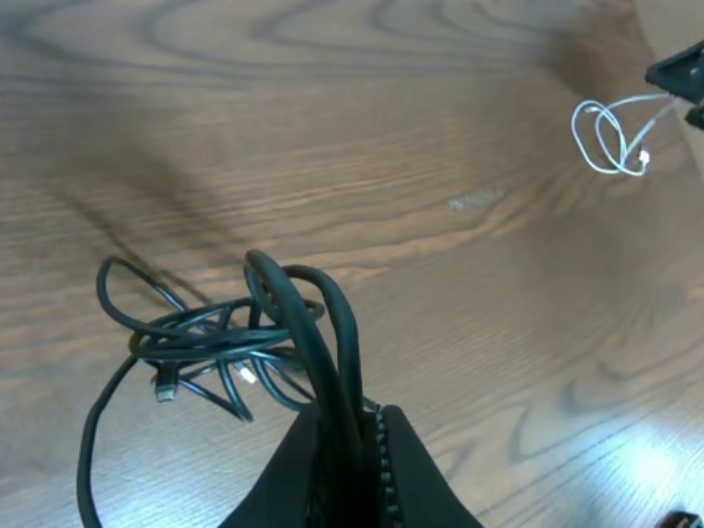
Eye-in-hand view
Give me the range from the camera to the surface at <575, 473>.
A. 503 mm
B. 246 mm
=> A
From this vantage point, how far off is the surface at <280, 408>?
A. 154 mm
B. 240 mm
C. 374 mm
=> C
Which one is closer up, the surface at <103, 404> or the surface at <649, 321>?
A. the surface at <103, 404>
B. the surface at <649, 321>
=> A
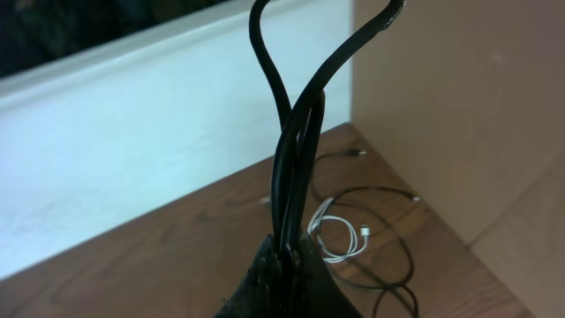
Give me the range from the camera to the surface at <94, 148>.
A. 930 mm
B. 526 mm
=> B
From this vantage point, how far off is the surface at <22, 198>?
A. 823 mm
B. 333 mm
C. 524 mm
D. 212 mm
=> C
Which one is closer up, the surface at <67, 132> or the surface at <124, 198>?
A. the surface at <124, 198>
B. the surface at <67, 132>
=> B
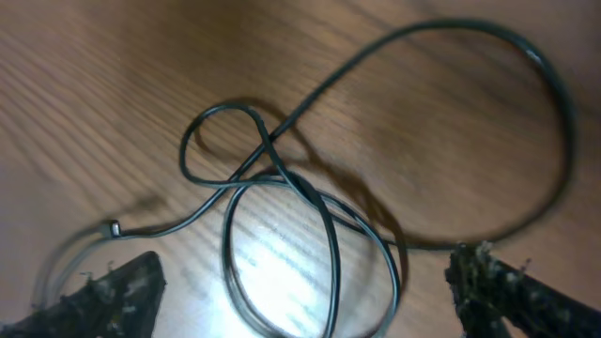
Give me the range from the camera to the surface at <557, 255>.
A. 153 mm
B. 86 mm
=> A
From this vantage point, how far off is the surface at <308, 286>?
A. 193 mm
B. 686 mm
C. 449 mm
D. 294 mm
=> A
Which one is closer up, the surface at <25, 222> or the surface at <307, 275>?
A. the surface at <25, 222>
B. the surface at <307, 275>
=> B
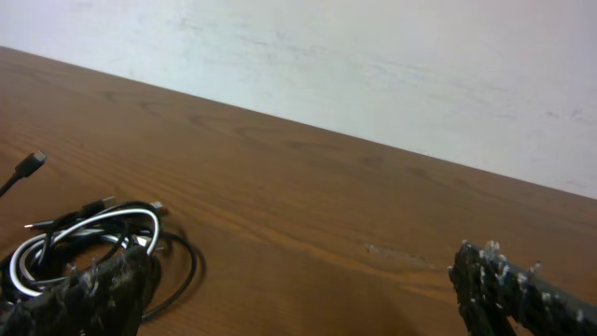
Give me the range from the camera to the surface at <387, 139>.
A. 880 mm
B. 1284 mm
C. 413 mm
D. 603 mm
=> D
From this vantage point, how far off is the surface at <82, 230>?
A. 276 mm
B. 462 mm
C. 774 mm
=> A
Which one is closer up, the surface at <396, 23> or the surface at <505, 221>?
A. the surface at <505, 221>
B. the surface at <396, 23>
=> A
